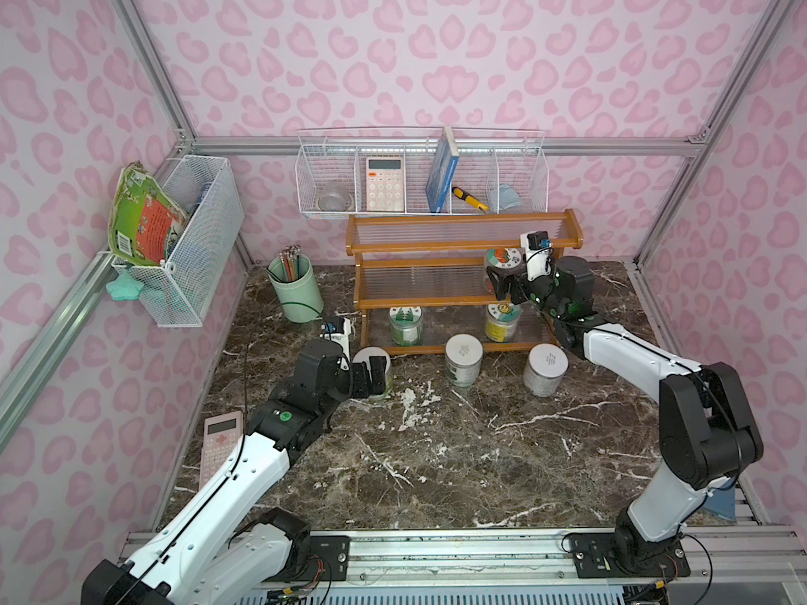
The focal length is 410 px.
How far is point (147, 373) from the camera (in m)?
0.848
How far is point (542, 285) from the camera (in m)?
0.792
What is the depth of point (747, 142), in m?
0.871
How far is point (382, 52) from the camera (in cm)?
84.6
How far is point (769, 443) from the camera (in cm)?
82.5
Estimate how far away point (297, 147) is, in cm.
92.7
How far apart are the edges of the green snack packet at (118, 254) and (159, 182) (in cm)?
17.4
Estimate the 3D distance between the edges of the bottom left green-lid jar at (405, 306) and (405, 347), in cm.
10.6
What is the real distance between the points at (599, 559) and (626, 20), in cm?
101.4
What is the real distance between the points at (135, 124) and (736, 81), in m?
1.218
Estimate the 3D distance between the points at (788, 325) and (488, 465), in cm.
64.1
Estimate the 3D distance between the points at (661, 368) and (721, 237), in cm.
61.6
